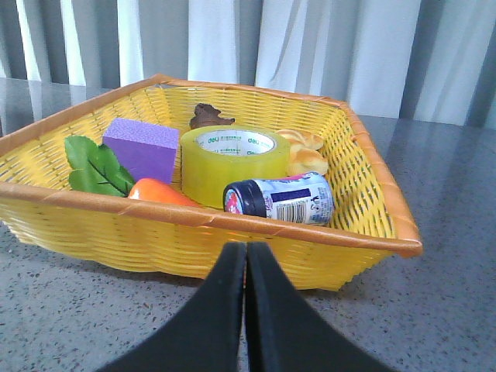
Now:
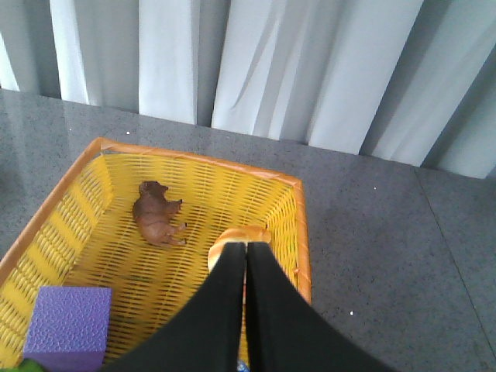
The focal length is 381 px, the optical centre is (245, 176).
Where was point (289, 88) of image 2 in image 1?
[323, 53]
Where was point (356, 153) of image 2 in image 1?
[396, 116]
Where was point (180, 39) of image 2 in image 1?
[224, 15]
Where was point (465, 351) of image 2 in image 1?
out of view
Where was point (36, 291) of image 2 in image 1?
hidden
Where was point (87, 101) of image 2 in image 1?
hidden
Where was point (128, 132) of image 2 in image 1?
hidden
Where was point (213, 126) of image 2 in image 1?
hidden
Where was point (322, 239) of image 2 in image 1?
hidden
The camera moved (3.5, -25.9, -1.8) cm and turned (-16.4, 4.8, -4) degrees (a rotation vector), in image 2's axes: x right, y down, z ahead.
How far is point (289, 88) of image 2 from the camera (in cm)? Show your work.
Match in image 1: (323, 53)
Lens distortion: small
Without the rotation = (323, 53) rotated by (16.4, -4.8, 4) degrees = (313, -75)
Shift in y = -75 − 88 = -163 px
Pixels from centre = -75 − 176 = -251 px
Depth = (focal length × move down − pixels from centre × move ahead) / shift = (381 × (-25.9) − (-251) × (-1.8)) / (-163) = (-9867.9 − 451.8) / (-163) = -10319.7 / (-163) = 63.3 cm
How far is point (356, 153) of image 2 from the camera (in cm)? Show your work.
Match in image 1: (396, 116)
Lens distortion: small
Without the rotation = (396, 116) rotated by (16.4, -4.8, 4) degrees = (379, 10)
Shift in y = 10 − 153 = -143 px
Pixels from centre = 10 − 176 = -166 px
Depth = (focal length × move down − pixels from centre × move ahead) / shift = (381 × (-25.9) − (-166) × (-1.8)) / (-143) = (-9867.9 − 298.8) / (-143) = -10166.7 / (-143) = 71.1 cm
